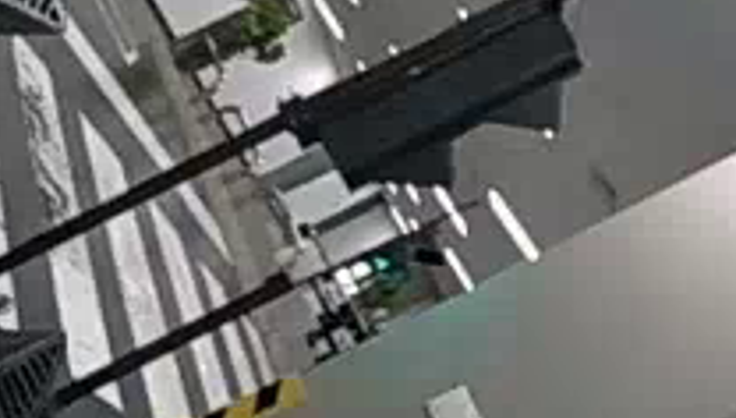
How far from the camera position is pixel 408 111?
2.002 m

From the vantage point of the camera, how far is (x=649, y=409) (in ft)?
6.929

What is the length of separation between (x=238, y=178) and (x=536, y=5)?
24.038 ft

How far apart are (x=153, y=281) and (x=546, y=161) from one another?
9.399ft

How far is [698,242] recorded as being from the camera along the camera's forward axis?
233.9 cm

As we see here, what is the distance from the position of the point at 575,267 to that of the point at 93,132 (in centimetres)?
351.6

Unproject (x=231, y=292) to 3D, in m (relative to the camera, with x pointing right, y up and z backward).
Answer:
(-1.246, -0.753, -6.960)

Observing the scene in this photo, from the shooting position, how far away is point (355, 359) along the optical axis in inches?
94.37

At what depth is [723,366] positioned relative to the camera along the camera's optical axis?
2.129 metres

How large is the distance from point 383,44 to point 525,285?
5.875 m

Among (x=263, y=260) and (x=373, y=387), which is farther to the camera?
(x=263, y=260)

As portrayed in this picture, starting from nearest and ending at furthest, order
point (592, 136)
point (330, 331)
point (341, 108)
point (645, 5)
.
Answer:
point (341, 108)
point (645, 5)
point (592, 136)
point (330, 331)

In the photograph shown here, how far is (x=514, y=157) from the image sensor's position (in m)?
6.192

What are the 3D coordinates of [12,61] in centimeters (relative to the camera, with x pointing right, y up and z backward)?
(-188.1, 77.6, -392.0)

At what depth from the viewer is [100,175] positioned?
4550mm

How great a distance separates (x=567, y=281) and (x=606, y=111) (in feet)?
6.944

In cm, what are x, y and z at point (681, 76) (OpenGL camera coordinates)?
(132.5, 56.7, -332.0)

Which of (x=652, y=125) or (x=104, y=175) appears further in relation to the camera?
(x=104, y=175)

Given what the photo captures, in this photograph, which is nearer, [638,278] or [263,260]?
[638,278]

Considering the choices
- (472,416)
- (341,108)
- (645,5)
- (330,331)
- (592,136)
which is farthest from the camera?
(330,331)

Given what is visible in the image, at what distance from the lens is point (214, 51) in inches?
354.53

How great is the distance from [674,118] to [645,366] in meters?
1.741

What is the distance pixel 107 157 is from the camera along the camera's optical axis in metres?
4.985
